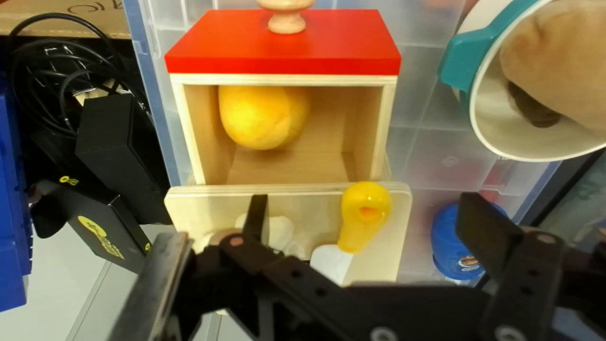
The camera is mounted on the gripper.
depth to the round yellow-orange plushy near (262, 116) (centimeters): 21.4
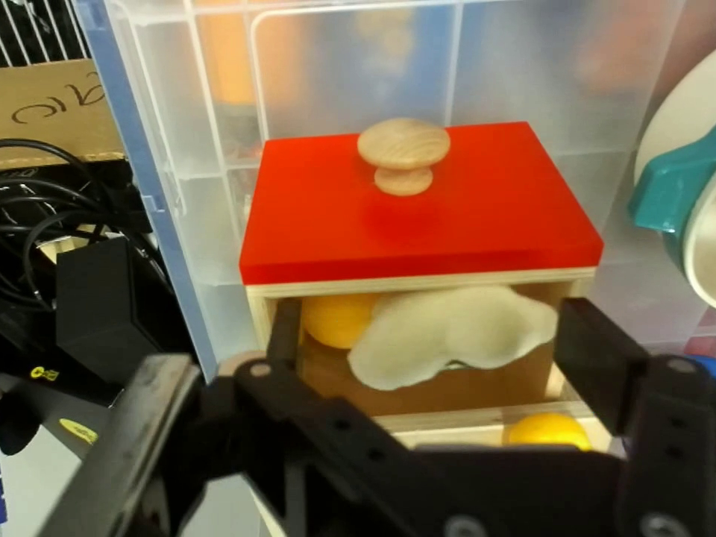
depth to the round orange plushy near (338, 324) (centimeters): 20.1
